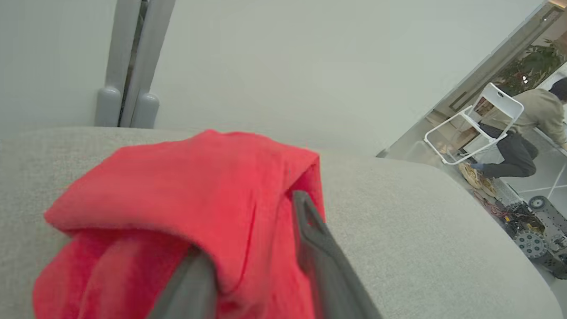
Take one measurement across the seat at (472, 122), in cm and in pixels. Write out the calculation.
Real span ≈ 45.7 cm
Opposite edges: (462, 110), (491, 145)
Apparent span = √((491 - 462)² + (145 - 110)²) = 45 px
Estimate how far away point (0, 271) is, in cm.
15.2
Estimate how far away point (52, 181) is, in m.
0.199
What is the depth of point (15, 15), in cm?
34.9
